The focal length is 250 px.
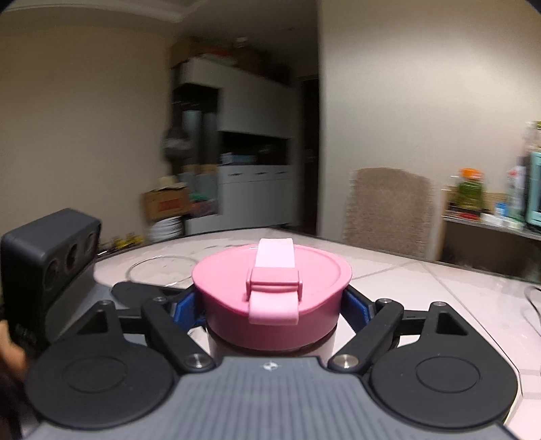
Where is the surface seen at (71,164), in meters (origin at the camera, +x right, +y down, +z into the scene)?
(-1.636, -0.524, 1.515)

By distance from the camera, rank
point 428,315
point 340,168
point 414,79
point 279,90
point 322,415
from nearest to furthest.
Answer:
point 322,415 < point 428,315 < point 414,79 < point 340,168 < point 279,90

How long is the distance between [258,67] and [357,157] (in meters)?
1.873

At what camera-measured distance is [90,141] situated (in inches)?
63.15

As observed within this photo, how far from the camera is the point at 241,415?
38 mm

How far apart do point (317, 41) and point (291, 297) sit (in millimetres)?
2847

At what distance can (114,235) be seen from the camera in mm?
1921

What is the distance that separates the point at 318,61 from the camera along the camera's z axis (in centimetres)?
255.3

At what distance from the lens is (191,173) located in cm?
247.8

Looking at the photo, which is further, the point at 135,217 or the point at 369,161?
the point at 135,217

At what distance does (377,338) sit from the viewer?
0.219 feet

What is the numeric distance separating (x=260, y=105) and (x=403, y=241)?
2.176 meters

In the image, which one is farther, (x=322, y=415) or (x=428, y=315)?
(x=428, y=315)

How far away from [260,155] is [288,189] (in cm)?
53.8

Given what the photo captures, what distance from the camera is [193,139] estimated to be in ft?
7.726

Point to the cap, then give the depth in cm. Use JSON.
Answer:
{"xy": [270, 291], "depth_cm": 10.3}

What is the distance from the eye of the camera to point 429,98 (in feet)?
3.199

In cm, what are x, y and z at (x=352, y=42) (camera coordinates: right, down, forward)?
(47.3, -110.5, 114.0)
